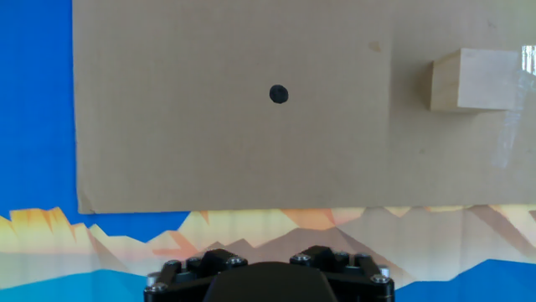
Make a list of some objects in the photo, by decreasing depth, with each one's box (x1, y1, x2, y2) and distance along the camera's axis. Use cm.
1. brown cardboard sheet: [74, 0, 536, 213]; 42.7 cm
2. wooden block: [430, 49, 520, 112]; 37.7 cm

